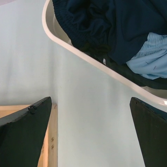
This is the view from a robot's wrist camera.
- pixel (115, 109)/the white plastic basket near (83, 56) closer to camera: the white plastic basket near (83, 56)
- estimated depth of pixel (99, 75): 42 centimetres
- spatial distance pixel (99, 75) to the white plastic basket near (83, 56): 16 centimetres
